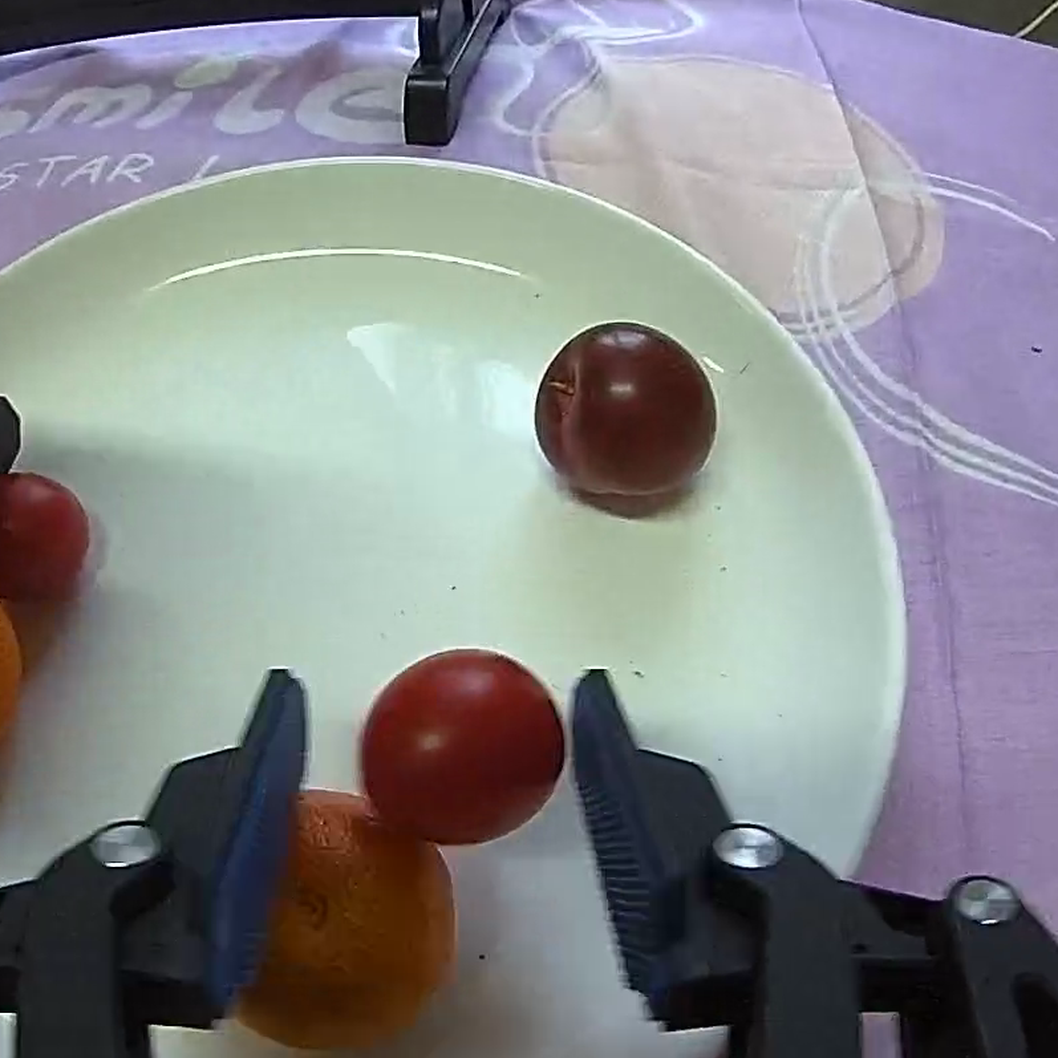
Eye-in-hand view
> I'm wondering whether the dark plum is less wide than 0.093 metres. Write 1 for yes and 0 for no.
1
> In this image, which is closer: the orange or the purple cloth? Reply in plain English.
the orange
> What's the camera's distance to the dark plum, in m? Reply in plain English.
It's 0.167 metres away.
